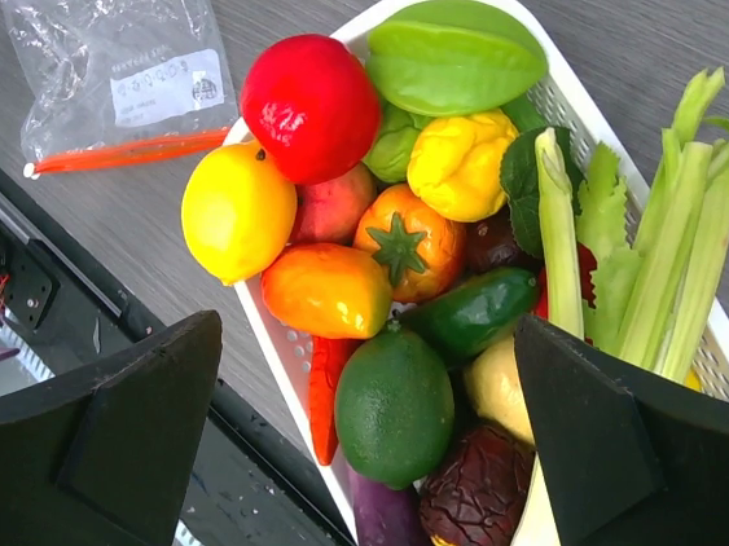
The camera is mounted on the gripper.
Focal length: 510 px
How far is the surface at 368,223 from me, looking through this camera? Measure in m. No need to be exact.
0.32 m
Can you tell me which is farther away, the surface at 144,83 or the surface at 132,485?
the surface at 144,83
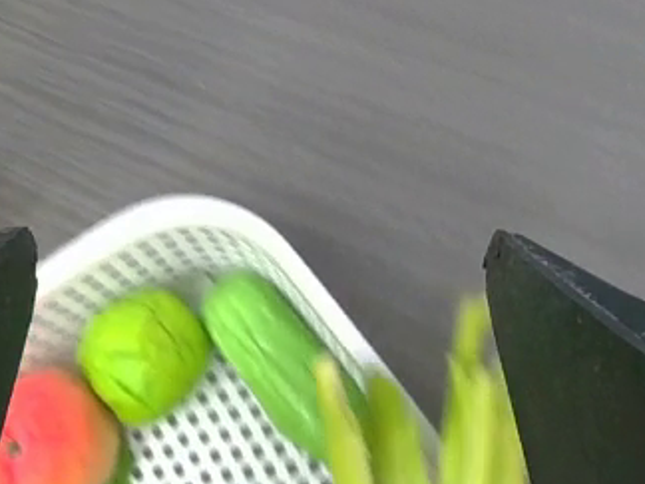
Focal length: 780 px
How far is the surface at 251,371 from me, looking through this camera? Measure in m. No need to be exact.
0.40 m
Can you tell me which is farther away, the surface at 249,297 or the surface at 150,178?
the surface at 150,178
